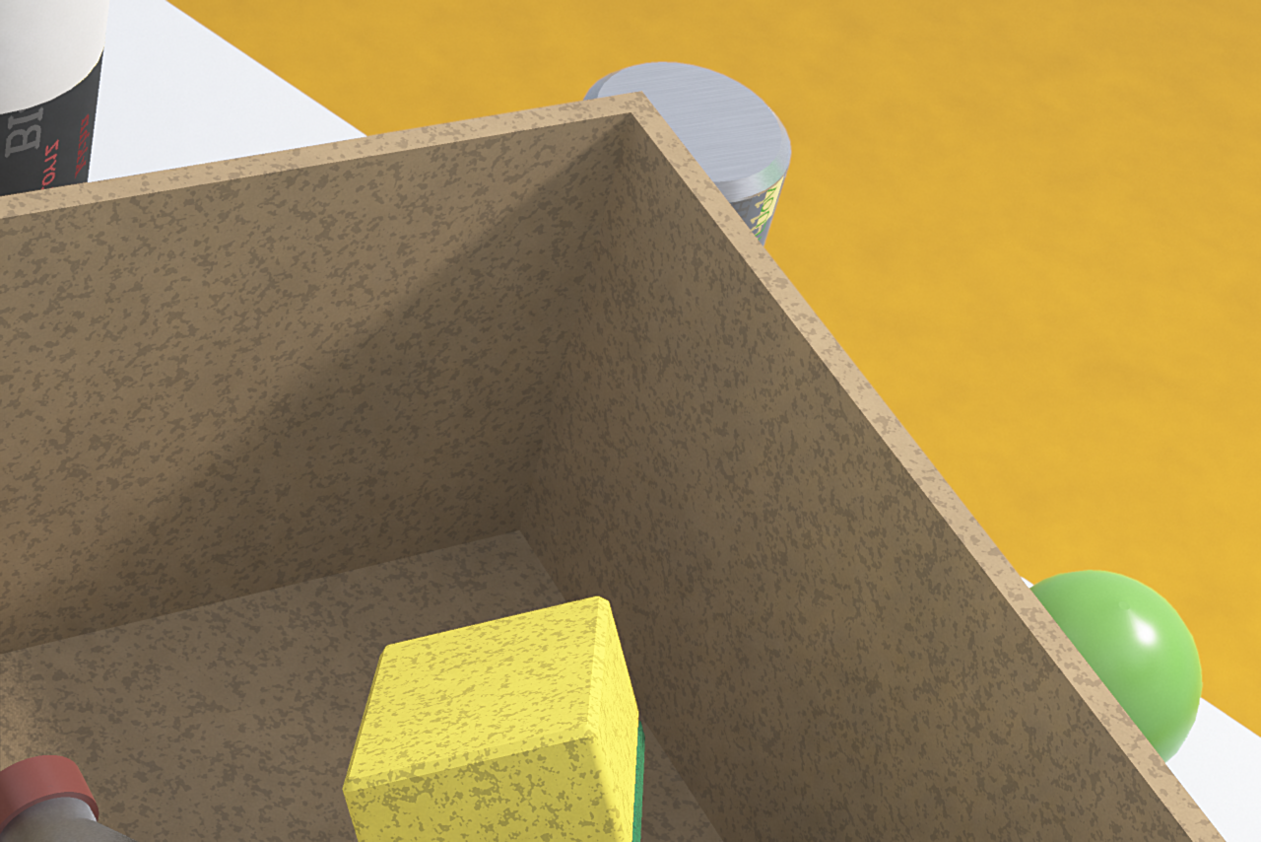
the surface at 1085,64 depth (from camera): 283.4 cm
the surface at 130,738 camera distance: 88.4 cm
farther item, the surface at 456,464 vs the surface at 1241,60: The surface at 1241,60
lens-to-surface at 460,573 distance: 95.9 cm
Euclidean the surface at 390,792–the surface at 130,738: 20.3 cm
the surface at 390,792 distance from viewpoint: 70.1 cm
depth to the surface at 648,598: 91.4 cm
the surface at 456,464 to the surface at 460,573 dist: 3.9 cm
